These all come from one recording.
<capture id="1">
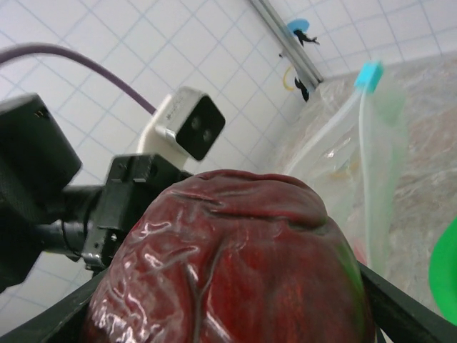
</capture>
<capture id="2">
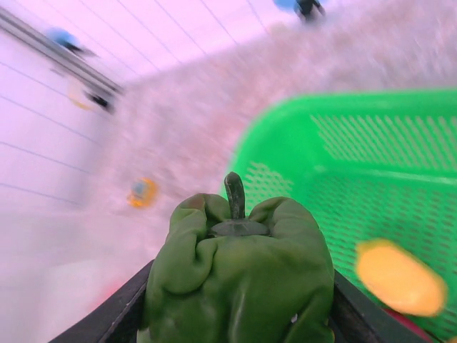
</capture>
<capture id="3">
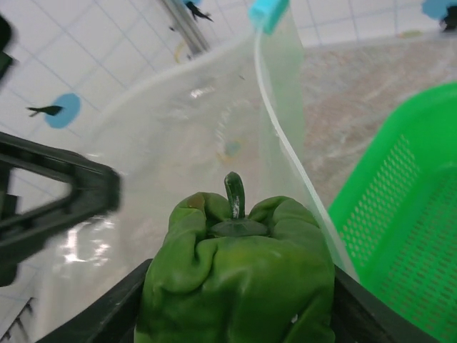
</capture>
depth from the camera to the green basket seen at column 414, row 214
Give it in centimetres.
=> 31.1 cm
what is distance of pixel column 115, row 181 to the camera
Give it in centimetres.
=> 10.2 cm
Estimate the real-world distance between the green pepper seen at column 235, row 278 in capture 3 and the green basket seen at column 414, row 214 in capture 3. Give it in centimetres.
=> 31.8 cm
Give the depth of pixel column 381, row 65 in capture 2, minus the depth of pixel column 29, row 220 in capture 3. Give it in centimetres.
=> 24.2 cm
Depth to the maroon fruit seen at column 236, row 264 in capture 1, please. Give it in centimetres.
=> 6.3 cm
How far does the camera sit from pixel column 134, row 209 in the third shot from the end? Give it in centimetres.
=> 15.6 cm
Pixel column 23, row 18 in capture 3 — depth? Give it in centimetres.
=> 50.5 cm
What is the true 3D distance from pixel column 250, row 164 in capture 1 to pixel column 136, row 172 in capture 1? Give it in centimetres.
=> 65.7 cm
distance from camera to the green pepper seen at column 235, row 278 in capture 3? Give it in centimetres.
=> 6.9 cm
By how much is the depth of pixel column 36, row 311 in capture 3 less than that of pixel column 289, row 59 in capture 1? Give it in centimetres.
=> 25.8 cm
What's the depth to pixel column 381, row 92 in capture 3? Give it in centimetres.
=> 43.5 cm
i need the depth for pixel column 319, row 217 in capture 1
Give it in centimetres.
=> 7.9 cm
